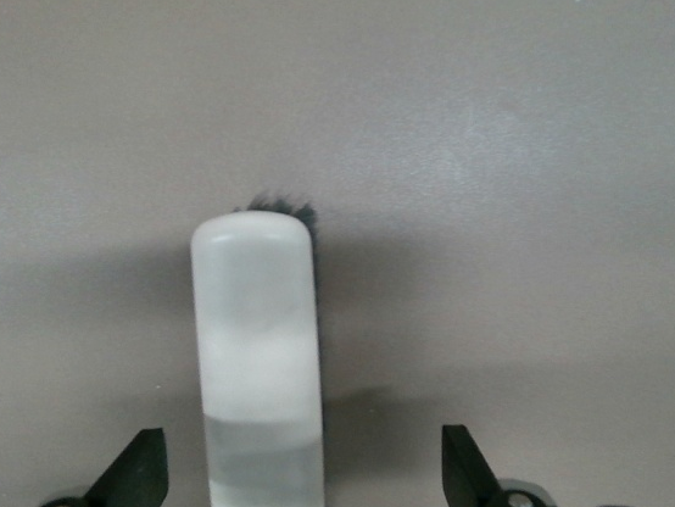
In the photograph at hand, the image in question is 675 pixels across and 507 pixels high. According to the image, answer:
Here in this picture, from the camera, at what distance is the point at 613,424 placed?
0.625ft

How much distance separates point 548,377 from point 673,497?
74 mm

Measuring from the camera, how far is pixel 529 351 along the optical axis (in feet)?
0.62

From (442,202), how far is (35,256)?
0.17 m

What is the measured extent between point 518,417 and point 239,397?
0.377 feet

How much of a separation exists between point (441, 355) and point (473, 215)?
2.27 inches

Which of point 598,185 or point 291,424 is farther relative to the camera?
point 598,185

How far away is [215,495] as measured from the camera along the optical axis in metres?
0.16

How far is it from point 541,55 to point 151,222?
165 millimetres

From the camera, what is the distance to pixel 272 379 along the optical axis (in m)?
0.16

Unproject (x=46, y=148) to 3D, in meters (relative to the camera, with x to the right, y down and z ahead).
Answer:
(-0.117, -0.043, 0.189)

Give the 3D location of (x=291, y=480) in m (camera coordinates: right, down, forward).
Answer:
(-0.016, 0.079, 0.161)

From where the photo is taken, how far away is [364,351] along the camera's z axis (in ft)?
0.63

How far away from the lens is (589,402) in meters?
0.19

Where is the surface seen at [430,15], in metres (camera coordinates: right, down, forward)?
(0.035, -0.090, 0.178)

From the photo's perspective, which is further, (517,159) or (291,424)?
(517,159)

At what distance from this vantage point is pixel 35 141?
0.19 m

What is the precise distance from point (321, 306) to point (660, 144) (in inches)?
5.71

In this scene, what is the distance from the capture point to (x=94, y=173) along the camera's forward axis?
189 mm

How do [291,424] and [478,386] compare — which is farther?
[478,386]

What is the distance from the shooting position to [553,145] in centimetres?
18.1
